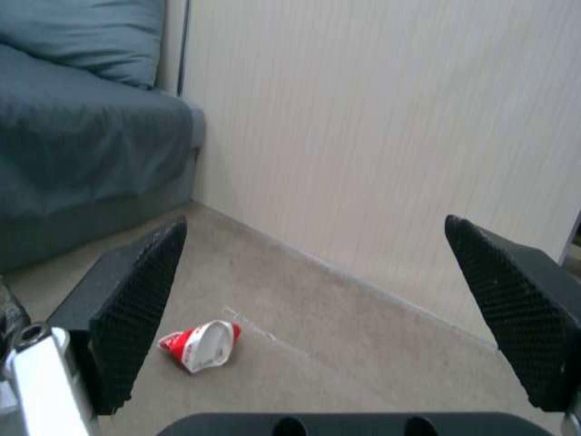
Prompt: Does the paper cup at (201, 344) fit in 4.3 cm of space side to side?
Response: Nope.

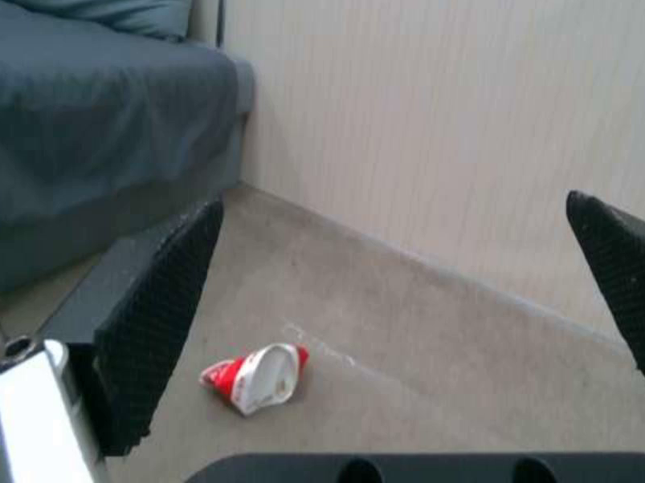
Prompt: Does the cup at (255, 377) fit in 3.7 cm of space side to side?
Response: Nope.

